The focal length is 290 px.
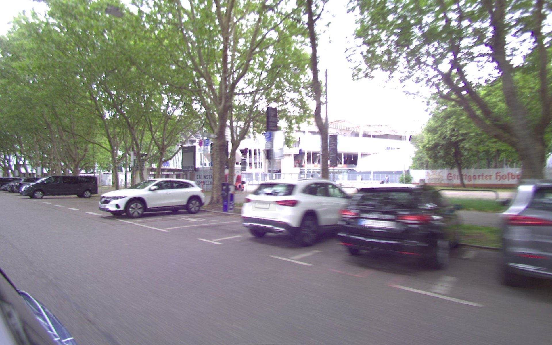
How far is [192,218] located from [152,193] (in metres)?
1.95

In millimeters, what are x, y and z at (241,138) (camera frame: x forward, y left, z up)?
(26521, 2774, 2970)

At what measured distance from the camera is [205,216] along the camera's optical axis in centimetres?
1223

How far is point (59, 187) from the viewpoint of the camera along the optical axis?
24.5 m

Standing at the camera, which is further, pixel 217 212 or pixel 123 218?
pixel 217 212

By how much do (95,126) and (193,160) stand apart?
10420 millimetres

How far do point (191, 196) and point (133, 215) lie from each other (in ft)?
8.85

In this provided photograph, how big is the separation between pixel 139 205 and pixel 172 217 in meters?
1.35

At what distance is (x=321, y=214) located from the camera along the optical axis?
7.04 meters

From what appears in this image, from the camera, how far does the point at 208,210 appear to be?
14.7m

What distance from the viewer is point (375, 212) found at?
190 inches

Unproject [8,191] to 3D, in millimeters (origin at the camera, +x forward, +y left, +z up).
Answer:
(33395, 30628, -2227)

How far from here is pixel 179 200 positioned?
12776 mm

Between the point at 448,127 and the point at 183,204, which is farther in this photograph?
the point at 448,127

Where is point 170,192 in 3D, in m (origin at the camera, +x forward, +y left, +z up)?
(12.45, 4.41, -0.90)

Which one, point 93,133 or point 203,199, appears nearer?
point 203,199

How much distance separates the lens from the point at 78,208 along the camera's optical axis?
1573 centimetres

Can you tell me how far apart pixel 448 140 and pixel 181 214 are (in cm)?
2925

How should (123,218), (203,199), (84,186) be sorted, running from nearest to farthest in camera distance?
(123,218) < (203,199) < (84,186)

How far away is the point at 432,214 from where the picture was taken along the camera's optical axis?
4.64 meters

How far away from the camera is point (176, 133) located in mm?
41600

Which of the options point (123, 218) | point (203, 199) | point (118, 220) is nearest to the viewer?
point (118, 220)

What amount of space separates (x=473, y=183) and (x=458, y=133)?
304 inches
